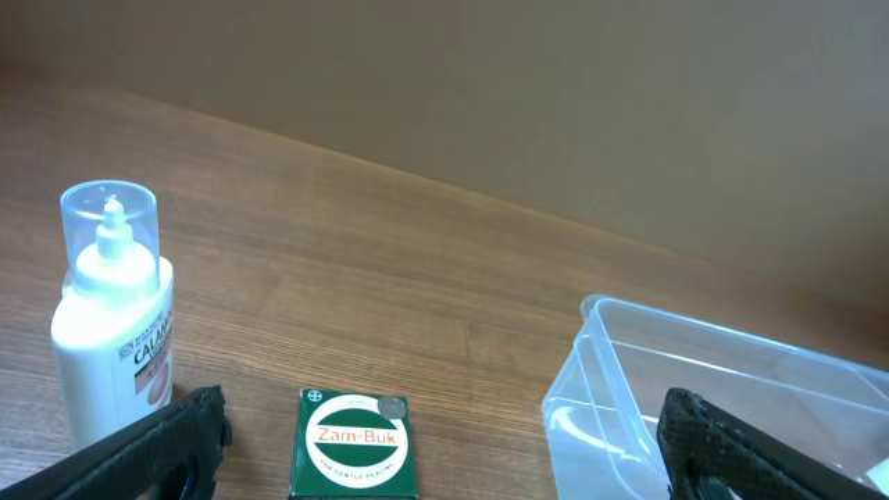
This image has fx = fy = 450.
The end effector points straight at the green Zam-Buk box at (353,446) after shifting 5 cm left and 13 cm down.
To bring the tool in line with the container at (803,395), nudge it right.
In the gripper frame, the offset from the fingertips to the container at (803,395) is 28 cm right, 18 cm down and 19 cm forward.
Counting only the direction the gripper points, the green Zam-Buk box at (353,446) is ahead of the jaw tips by 10 cm.
